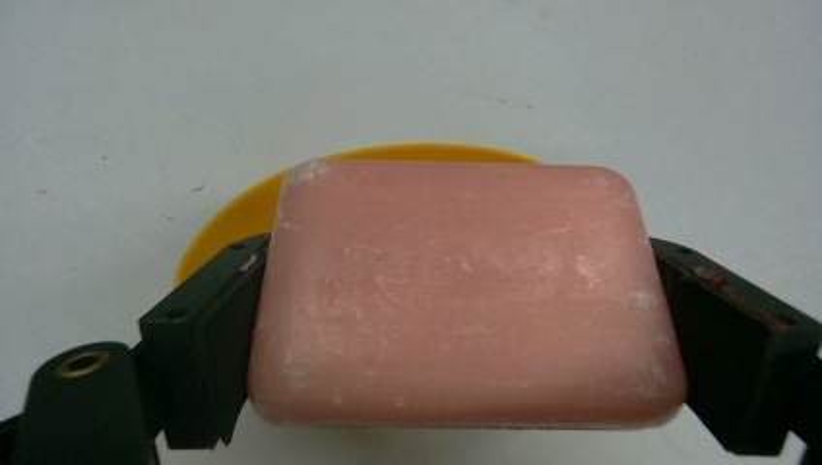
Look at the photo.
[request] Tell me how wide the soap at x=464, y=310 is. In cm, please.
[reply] 4.8 cm
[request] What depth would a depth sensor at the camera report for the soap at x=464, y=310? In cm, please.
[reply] 7.2 cm
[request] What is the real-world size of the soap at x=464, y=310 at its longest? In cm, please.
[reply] 7.2 cm
